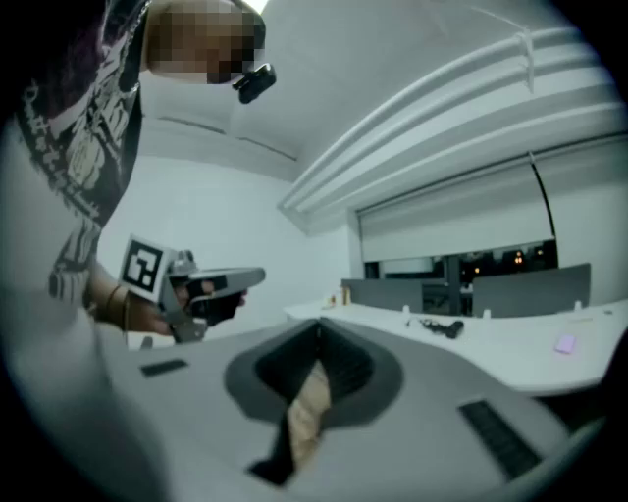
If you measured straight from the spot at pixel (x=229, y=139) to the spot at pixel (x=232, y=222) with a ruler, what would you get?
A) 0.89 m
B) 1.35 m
B) 1.35 m
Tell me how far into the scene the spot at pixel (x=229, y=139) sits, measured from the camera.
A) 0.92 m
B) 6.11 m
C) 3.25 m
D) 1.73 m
D) 1.73 m
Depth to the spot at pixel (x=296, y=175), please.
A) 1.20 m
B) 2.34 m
B) 2.34 m
